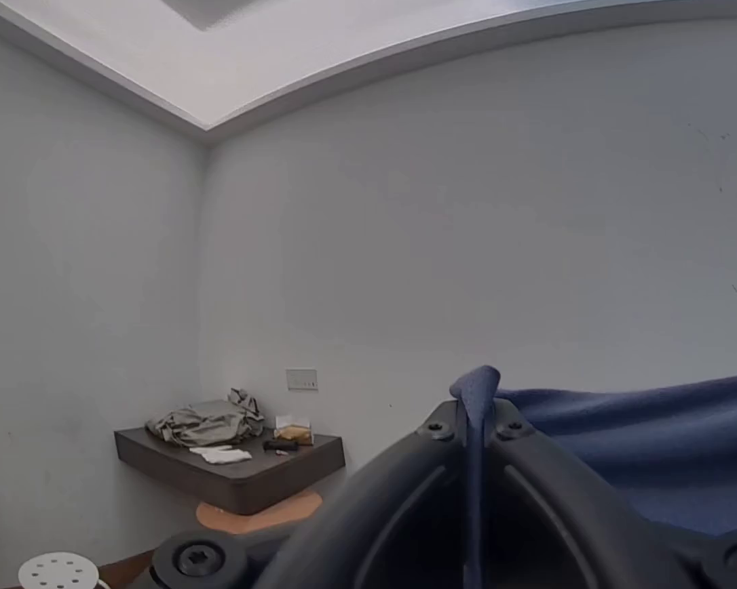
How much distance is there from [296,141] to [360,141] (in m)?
0.40

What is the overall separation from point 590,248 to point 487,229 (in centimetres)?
39.4

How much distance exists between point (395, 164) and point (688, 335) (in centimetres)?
135.2

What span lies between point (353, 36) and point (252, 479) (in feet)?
6.39

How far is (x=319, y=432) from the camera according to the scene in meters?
1.71

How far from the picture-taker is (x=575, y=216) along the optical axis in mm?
1218

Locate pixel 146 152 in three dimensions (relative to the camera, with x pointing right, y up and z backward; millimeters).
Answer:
(-1292, 712, -1887)

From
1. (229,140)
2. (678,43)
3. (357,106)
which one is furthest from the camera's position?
(229,140)

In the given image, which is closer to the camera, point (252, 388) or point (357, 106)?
point (357, 106)

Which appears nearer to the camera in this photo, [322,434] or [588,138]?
[588,138]

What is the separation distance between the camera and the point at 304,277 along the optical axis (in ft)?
5.87

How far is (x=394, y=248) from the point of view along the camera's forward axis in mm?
1572

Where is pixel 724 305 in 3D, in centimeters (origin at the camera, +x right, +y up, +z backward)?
(119.8, -8.8, -93.1)

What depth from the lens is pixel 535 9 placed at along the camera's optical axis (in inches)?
45.86

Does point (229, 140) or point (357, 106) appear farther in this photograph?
point (229, 140)

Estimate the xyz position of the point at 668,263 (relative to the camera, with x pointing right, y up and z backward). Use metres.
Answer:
(1.022, 0.077, -1.044)

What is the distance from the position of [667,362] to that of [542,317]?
48.6cm

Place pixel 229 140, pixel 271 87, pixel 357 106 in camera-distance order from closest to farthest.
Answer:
1. pixel 357 106
2. pixel 271 87
3. pixel 229 140

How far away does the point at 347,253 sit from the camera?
5.522 feet

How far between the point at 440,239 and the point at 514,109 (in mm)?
620

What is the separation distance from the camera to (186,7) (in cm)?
145.5

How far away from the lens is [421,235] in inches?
59.60

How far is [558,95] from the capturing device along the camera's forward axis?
125.5cm
